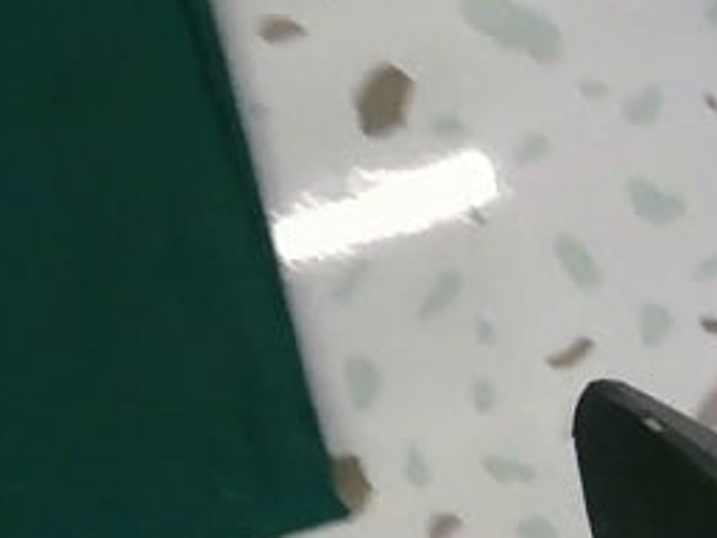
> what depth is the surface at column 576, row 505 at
About 344 millimetres
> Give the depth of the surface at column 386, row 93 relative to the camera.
About 289 millimetres
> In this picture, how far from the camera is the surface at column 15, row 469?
About 293 millimetres
